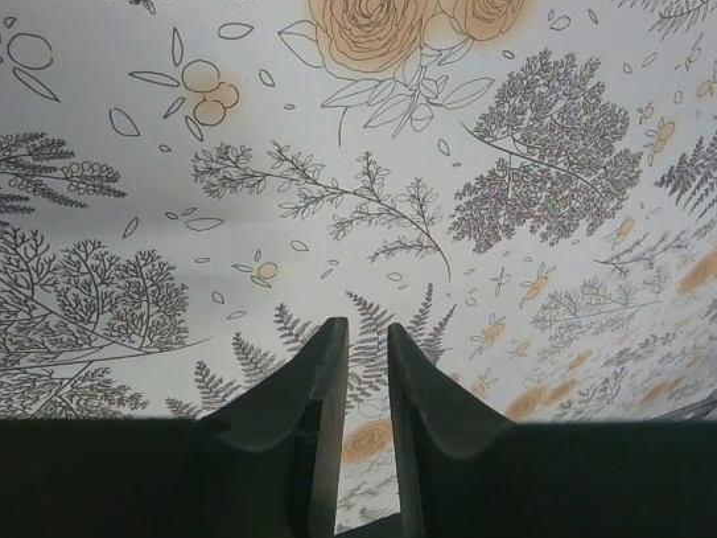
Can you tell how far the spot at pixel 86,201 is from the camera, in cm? ~13.9 cm
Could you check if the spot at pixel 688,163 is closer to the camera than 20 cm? No
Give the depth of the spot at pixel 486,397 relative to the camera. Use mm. ~344 mm
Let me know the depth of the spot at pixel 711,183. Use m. ~0.303 m
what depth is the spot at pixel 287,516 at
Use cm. ~5.7 cm
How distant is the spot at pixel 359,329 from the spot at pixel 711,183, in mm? ~236 mm
